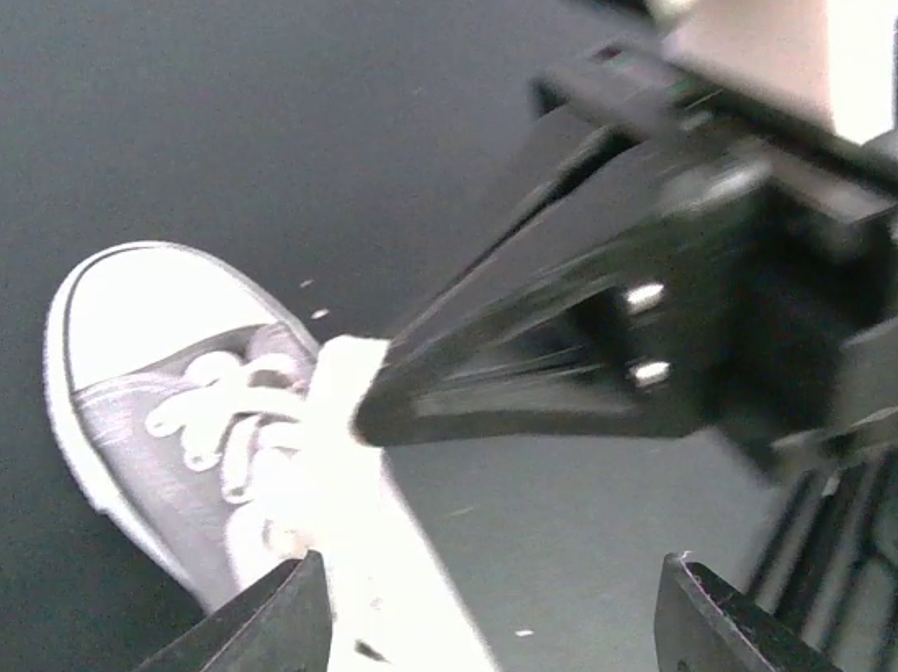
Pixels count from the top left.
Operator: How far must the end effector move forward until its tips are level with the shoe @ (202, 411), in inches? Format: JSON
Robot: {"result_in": 3.7}
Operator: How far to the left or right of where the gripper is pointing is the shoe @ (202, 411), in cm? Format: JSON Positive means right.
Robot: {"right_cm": -8.7}
